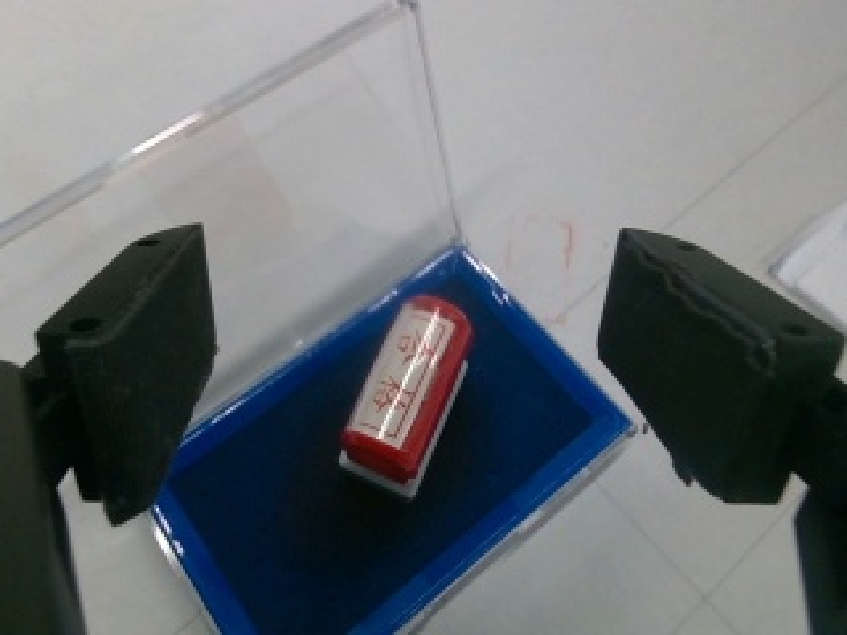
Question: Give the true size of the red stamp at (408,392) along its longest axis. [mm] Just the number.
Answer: 55

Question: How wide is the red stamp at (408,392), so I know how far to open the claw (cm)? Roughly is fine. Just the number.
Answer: 2

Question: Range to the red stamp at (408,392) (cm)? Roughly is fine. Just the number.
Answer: 15

